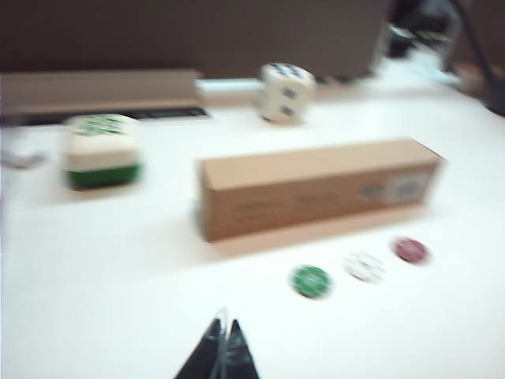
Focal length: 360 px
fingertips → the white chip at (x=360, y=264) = 29.8 cm
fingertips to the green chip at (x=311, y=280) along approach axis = 19.5 cm
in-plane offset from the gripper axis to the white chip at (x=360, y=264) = 11.1 cm to the right / 16.6 cm down
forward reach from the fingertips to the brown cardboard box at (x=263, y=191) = 25.4 cm
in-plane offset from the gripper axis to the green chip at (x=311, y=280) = 5.7 cm to the right / 16.4 cm down
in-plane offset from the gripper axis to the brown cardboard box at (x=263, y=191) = 1.2 cm to the right / 9.8 cm down
